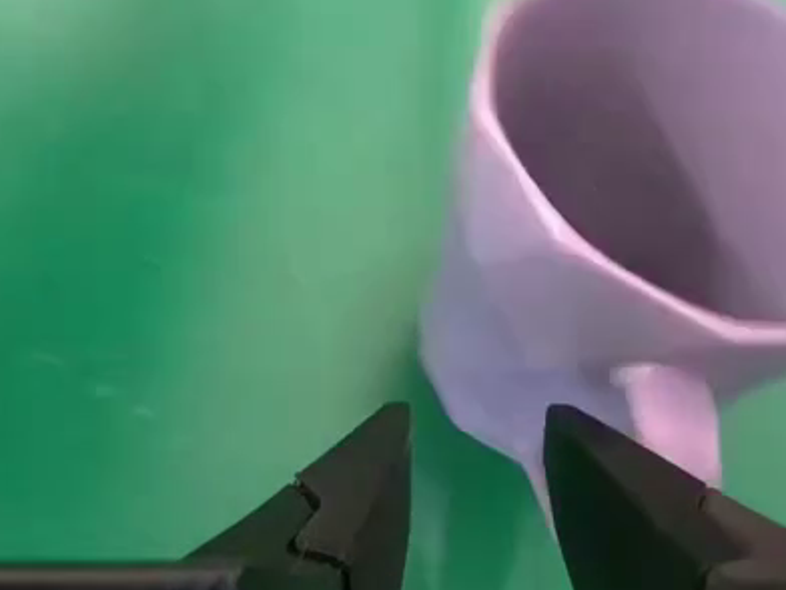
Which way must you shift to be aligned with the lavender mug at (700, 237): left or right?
Looks like right.
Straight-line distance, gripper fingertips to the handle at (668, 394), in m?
The gap is 0.031m.
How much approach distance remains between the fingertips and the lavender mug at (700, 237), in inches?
2.8in.
